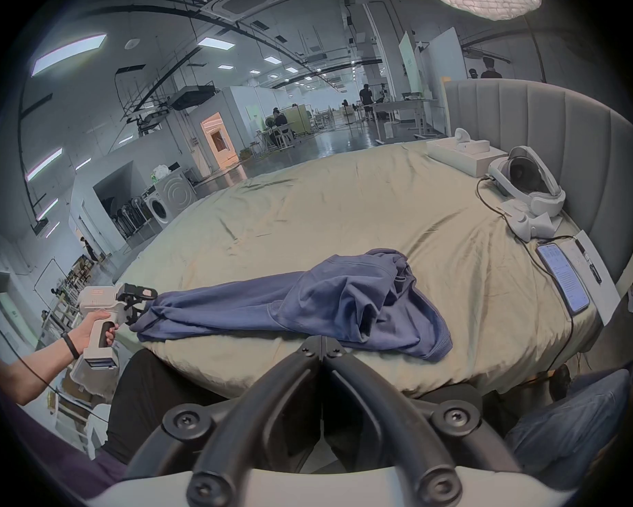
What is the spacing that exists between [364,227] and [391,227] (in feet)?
0.193

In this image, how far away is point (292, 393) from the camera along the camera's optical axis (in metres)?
0.061

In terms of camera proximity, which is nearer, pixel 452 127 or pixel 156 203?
pixel 452 127

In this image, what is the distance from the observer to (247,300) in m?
0.342

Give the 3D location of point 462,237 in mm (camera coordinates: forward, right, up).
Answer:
(316, 288, 33)

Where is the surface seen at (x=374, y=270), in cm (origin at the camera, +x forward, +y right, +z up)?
(24.9, 7.6, -2.3)

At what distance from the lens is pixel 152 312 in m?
0.349

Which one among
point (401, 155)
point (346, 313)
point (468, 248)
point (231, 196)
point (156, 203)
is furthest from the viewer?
point (156, 203)

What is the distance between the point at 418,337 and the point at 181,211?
315.2 centimetres

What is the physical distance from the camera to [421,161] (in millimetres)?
649

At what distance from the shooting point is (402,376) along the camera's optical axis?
18.6 cm

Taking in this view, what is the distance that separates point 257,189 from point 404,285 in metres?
0.864

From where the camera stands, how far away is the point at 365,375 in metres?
0.067

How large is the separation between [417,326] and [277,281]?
0.245 m

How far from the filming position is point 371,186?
1.891 ft

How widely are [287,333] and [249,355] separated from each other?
6.9cm

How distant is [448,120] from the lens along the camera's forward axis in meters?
0.792

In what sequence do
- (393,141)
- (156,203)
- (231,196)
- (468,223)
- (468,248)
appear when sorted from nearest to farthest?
(468,248)
(468,223)
(231,196)
(156,203)
(393,141)

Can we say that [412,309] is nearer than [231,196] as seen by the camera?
Yes

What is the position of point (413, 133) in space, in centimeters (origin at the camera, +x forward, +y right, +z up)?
(312.0, 193.6, 239.8)

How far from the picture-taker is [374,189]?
55.3 cm

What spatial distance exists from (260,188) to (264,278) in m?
0.677

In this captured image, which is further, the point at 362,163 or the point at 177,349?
the point at 362,163
